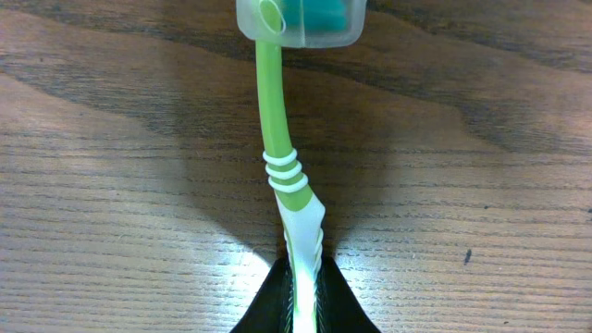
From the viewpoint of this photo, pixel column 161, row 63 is 69 mm away.
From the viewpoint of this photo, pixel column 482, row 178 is 82 mm away.
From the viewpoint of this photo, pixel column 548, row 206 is 86 mm away.
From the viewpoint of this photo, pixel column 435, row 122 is 75 mm away.
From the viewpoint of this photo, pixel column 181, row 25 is 66 mm away.
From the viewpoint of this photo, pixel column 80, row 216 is 87 mm away.
